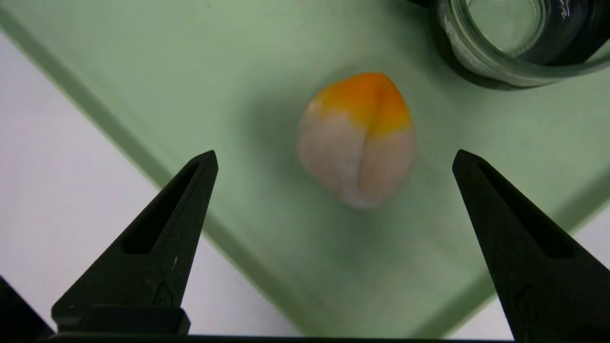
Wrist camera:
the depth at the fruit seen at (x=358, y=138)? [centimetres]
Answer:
roughly 13 cm
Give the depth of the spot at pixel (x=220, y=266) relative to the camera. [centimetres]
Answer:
roughly 19 cm
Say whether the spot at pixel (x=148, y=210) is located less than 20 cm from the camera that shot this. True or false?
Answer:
true
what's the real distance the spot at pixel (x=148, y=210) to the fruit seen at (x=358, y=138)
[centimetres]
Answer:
roughly 8 cm
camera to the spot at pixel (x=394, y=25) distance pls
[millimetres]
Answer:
roughly 164 mm
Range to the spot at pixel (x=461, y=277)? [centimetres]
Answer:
roughly 17 cm
